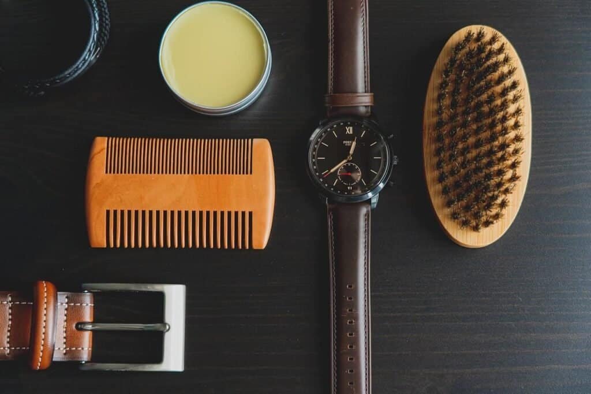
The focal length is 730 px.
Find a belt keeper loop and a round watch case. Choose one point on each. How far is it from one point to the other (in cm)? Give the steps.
Belt keeper loop: at (43, 325), depth: about 36.7 cm
Round watch case: at (336, 194), depth: about 38.5 cm
Offset across the image: about 16.2 cm
Depth offset = 38.5 - 36.7 = 1.8 cm
Straight-line distance = sqrt(offset across the image^2 + depth offset^2) = sqrt(16.2^2 + 1.8^2) = 16.3 cm
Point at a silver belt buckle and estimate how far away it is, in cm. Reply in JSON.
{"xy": [166, 327], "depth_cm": 37.8}
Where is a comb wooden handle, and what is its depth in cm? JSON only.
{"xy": [179, 192], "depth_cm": 38.4}
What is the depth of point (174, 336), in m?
0.381
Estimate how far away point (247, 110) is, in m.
0.401
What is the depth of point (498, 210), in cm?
38.2
